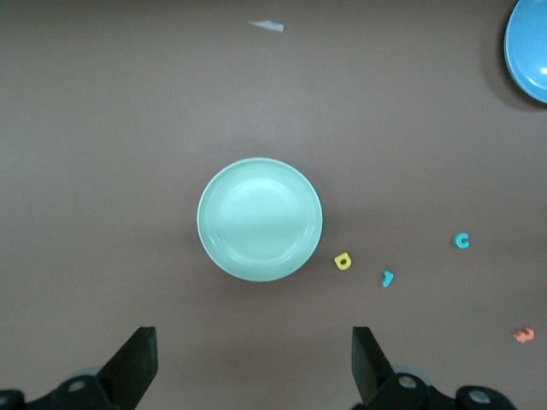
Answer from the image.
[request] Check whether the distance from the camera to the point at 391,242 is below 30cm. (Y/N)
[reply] N
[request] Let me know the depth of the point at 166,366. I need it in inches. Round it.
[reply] Roughly 23in from the viewpoint.
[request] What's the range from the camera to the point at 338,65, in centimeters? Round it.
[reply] Its depth is about 52cm.
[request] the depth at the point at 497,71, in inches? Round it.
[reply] Maybe 20in.
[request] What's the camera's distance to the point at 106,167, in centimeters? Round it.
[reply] It's 53cm away.
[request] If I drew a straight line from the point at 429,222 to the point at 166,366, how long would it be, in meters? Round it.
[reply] That's roughly 0.52m.
